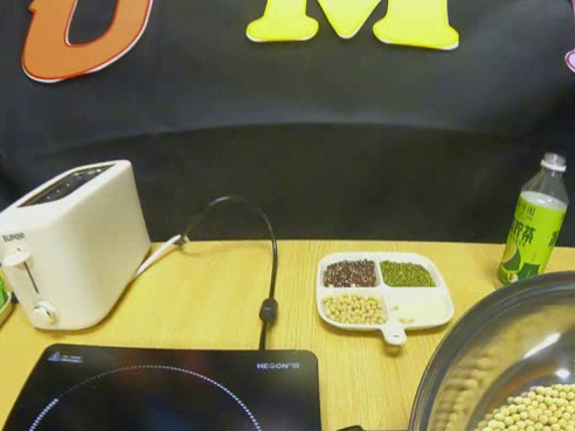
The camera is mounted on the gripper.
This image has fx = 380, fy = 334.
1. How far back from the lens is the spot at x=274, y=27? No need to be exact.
0.55 m
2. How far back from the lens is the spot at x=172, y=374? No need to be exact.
0.25 m
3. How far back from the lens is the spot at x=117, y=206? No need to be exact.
0.45 m
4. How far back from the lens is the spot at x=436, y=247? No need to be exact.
0.51 m
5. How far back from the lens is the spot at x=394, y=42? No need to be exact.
0.54 m
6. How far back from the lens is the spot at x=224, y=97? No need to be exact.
0.60 m
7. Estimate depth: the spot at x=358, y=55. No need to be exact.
0.56 m
